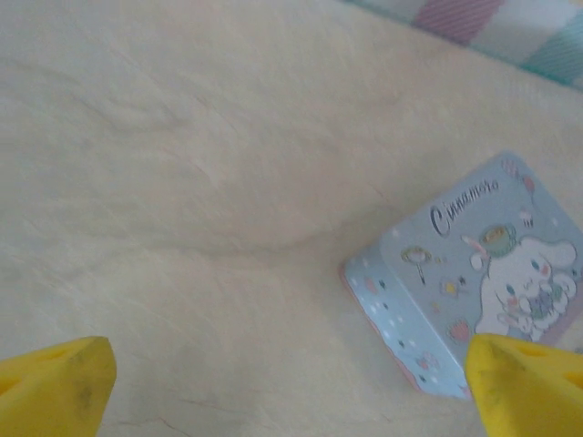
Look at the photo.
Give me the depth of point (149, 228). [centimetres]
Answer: 27.6 centimetres
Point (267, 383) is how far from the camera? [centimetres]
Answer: 25.7 centimetres
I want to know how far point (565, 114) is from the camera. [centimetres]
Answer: 47.3 centimetres
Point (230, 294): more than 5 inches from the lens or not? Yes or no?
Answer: yes
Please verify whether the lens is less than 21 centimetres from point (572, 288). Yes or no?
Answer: no
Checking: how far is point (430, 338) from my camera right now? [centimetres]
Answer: 23.1 centimetres
